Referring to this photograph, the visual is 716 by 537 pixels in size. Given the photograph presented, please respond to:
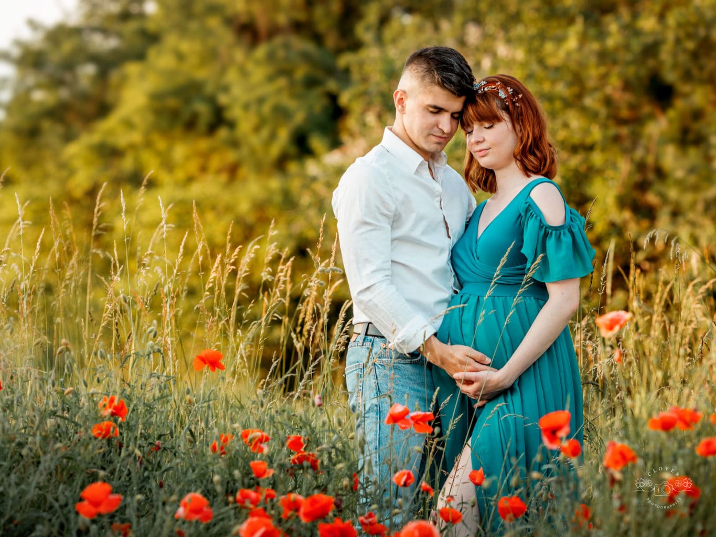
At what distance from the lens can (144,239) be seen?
8880 mm

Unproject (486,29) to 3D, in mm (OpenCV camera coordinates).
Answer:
(1589, -2960, 8705)

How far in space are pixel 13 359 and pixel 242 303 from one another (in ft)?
18.9

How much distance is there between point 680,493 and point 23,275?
230 cm

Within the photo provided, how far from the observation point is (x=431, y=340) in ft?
7.61

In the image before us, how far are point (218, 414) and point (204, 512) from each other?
904 mm

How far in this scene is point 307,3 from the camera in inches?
528

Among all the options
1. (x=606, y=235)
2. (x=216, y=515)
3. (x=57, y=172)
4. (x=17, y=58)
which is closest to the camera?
(x=216, y=515)

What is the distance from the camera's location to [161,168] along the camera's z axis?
43.6 feet

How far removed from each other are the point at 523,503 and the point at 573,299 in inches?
29.8

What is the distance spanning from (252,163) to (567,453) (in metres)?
11.1

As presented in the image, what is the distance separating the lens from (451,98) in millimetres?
2473

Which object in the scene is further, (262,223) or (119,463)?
(262,223)

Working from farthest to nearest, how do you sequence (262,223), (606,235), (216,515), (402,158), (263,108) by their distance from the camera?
(263,108)
(262,223)
(606,235)
(402,158)
(216,515)

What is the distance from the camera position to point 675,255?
2.69 metres

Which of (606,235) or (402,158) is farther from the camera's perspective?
(606,235)

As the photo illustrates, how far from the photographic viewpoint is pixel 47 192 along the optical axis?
11.7 meters

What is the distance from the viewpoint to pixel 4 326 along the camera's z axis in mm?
2483

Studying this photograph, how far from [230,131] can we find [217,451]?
11.4m

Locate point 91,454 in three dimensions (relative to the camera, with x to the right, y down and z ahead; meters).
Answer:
(-0.70, 0.49, 1.84)

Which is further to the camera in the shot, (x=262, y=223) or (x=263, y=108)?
(x=263, y=108)

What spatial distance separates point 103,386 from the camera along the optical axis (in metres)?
2.46

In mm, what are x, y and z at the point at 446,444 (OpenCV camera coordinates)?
(266, 532, 2121)
